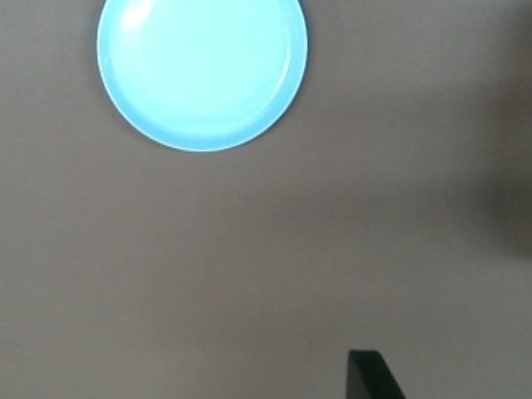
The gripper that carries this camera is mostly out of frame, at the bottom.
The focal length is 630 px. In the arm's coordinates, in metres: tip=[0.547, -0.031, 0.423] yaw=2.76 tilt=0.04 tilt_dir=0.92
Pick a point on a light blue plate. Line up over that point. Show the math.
Light blue plate: pixel (200, 30)
Going straight down, the gripper lands at: (194, 156)
Offset right in the picture ~ 0.009 m
Offset up in the picture ~ 0.116 m
Picture right, in the arm's axes = (cos(yaw), sin(yaw)) = (cos(2.76), sin(2.76)) = (-0.928, 0.372)
Picture up, in the arm's axes = (-sin(yaw), cos(yaw)) = (-0.372, -0.928)
Move = offset right * picture right + offset up * picture up = 0.009 * (-0.928, 0.372) + 0.116 * (-0.372, -0.928) = (-0.052, -0.104) m
Target = tip + move = (0.547, -0.031) + (-0.052, -0.104) = (0.495, -0.135) m
Length of the move = sqrt((-0.052)**2 + (-0.104)**2) = 0.116 m
Lined up before the move (within 0.02 m)? 0.116 >= 0.02, so no
